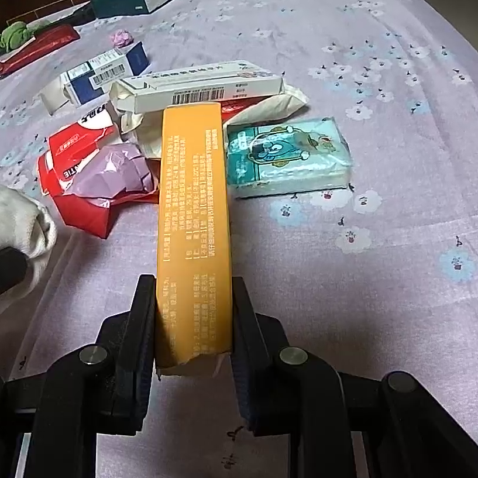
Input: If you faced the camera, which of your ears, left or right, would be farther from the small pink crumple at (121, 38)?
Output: left
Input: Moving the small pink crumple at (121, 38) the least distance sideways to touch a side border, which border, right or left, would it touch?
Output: left
